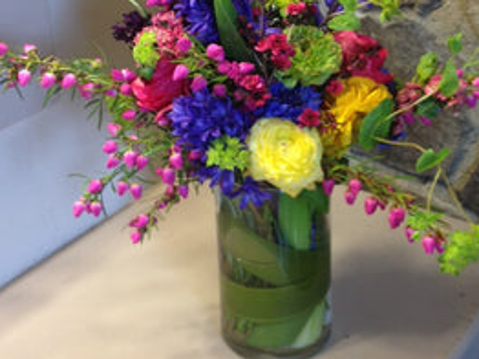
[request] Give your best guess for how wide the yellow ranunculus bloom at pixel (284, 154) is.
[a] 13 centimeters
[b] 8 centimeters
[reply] [b]
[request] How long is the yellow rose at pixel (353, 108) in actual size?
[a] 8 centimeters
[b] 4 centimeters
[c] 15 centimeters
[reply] [a]
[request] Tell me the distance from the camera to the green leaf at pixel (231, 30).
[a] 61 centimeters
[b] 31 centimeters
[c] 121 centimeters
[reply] [c]
